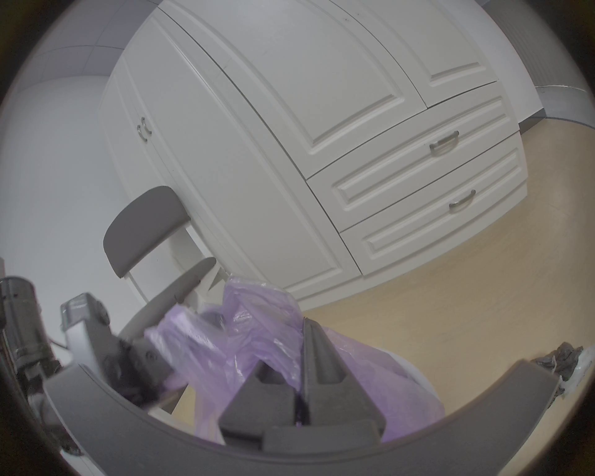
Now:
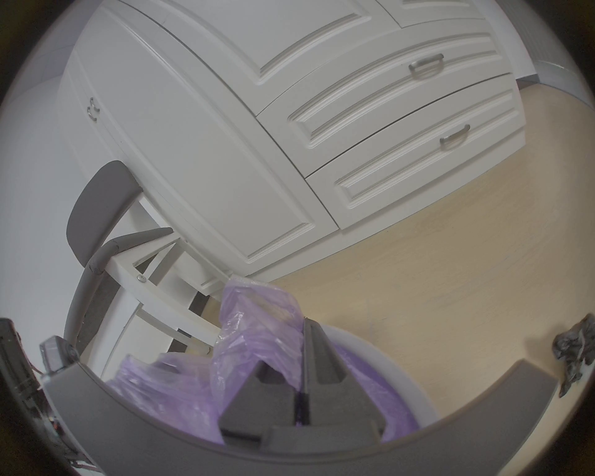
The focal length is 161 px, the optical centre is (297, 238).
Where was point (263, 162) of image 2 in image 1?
[306, 217]
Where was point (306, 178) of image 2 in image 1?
[340, 232]
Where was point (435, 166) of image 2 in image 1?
[445, 226]
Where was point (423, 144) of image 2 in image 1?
[436, 209]
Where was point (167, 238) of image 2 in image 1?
[215, 268]
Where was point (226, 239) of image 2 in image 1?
[261, 273]
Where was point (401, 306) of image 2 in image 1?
[410, 341]
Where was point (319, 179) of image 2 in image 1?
[350, 235]
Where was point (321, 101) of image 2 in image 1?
[359, 174]
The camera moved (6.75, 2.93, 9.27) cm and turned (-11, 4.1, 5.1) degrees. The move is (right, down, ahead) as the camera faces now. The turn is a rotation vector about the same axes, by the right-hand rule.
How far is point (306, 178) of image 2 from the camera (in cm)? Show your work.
In image 1: (340, 232)
Lens distortion: small
With the camera's turn undone = (340, 232) rotated by (11, -4.1, -5.1) degrees = (327, 197)
Parallax in x = 327 − 306 = 21 px
Pixels from centre = 327 − 297 = 30 px
Depth = (focal length × move right − pixels from centre × move ahead) ÷ parallax = (161 × 6.75 − 30 × 9.27) ÷ 21 = (1086.75 − 278.1) ÷ 21 = 808.65 ÷ 21 = 38.5 cm
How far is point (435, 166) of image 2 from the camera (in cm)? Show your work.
In image 1: (445, 226)
Lens distortion: too large to triangulate
Depth ≈ 31.1 cm
